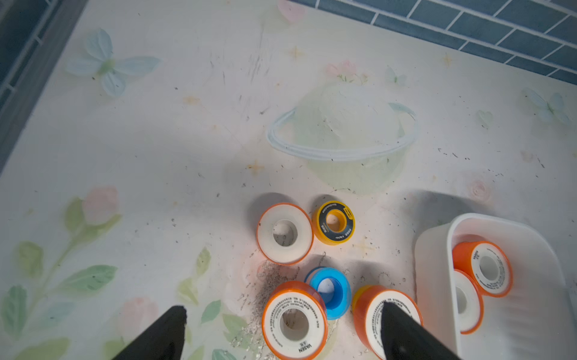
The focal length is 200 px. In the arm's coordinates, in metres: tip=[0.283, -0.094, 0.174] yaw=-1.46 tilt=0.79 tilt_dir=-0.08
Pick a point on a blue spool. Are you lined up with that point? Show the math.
Blue spool: at (337, 299)
Going straight down, the gripper lands at: (257, 277)
Error right in the picture ≈ 0.101 m
Error up in the picture ≈ -0.025 m
Picture right, in the arm's axes = (cos(yaw), sin(yaw)) = (cos(-1.46), sin(-1.46)) = (0.111, -0.994)
Picture up, in the arm's axes = (-sin(yaw), cos(yaw)) = (0.994, 0.111)
Move = error right * picture right + error up * picture up = 0.101 * (0.111, -0.994) + (-0.025) * (0.994, 0.111) = (-0.014, -0.103) m
Target = tip + move = (0.283, -0.094) + (-0.014, -0.103) = (0.269, -0.197) m
Length of the move = sqrt((-0.014)^2 + (-0.103)^2) = 0.104 m
Lined up (within 0.02 m)? 0.104 >= 0.02, so no
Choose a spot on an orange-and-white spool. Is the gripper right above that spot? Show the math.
Orange-and-white spool: at (295, 325)
Going straight down, the gripper lands at: (257, 277)
Error right in the picture ≈ 0.047 m
Error up in the picture ≈ -0.050 m
Picture right, in the arm's axes = (cos(yaw), sin(yaw)) = (cos(-1.46), sin(-1.46)) = (0.111, -0.994)
Picture up, in the arm's axes = (-sin(yaw), cos(yaw)) = (0.994, 0.111)
Move = error right * picture right + error up * picture up = 0.047 * (0.111, -0.994) + (-0.050) * (0.994, 0.111) = (-0.044, -0.052) m
Target = tip + move = (0.283, -0.094) + (-0.044, -0.052) = (0.239, -0.146) m
Length of the move = sqrt((-0.044)^2 + (-0.052)^2) = 0.068 m
Lined up (within 0.02 m)? 0.068 >= 0.02, so no
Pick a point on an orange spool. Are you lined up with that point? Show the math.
Orange spool: at (479, 258)
Going straight down, the gripper lands at: (257, 277)
Error right in the picture ≈ 0.307 m
Error up in the picture ≈ 0.021 m
Picture right, in the arm's axes = (cos(yaw), sin(yaw)) = (cos(-1.46), sin(-1.46)) = (0.111, -0.994)
Picture up, in the arm's axes = (-sin(yaw), cos(yaw)) = (0.994, 0.111)
Move = error right * picture right + error up * picture up = 0.307 * (0.111, -0.994) + 0.021 * (0.994, 0.111) = (0.055, -0.303) m
Target = tip + move = (0.283, -0.094) + (0.055, -0.303) = (0.338, -0.397) m
Length of the move = sqrt(0.055^2 + (-0.303)^2) = 0.308 m
Lined up (within 0.02 m)? 0.308 >= 0.02, so no
